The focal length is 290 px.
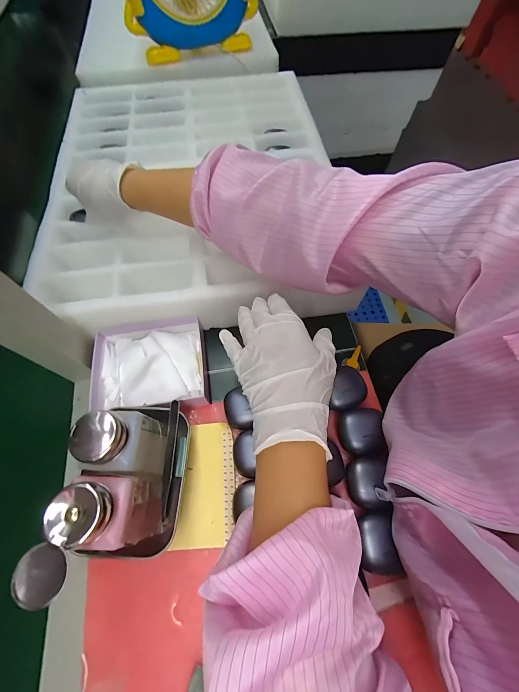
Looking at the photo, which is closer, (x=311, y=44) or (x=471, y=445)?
(x=471, y=445)

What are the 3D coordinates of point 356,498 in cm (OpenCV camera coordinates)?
(10.1, 15.9, 29.8)

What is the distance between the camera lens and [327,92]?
2.874 ft

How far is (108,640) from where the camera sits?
264 mm

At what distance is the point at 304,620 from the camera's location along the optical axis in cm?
13.2

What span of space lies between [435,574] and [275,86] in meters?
0.756

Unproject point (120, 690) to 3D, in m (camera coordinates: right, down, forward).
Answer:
(-0.122, 0.303, 0.251)

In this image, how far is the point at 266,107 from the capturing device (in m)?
0.543

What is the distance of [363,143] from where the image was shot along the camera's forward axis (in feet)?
3.453

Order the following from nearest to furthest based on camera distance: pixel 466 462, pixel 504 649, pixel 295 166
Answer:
pixel 504 649
pixel 466 462
pixel 295 166

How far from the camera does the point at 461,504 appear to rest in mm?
195

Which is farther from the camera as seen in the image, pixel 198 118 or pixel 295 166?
pixel 198 118

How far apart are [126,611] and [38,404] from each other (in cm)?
76.7

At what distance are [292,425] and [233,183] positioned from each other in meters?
0.235

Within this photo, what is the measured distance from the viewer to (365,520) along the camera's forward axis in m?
0.288

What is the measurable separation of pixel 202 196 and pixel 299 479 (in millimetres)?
268

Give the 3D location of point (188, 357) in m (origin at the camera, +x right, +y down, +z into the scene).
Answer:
(-0.093, 0.015, 0.374)

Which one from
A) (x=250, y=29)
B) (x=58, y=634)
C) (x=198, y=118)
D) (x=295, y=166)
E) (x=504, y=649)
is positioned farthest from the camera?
(x=250, y=29)

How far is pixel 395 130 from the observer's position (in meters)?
1.016

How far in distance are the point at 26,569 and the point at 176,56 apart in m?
0.874

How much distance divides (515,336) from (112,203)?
0.414m

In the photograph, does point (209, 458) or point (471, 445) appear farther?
point (209, 458)

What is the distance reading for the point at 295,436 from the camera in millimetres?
193
